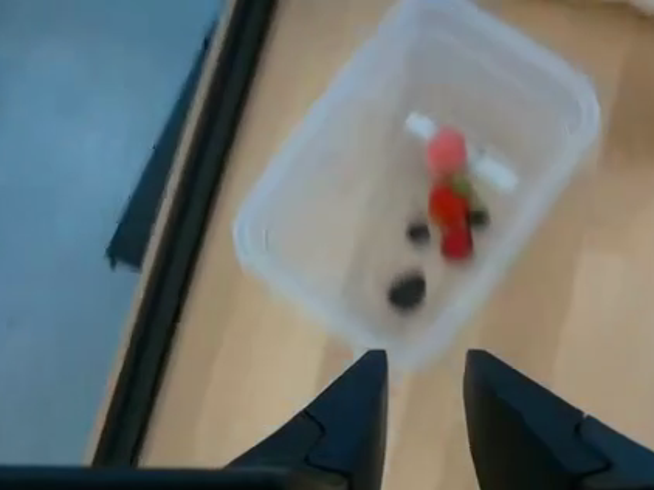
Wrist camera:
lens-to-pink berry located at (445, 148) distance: 0.31 m
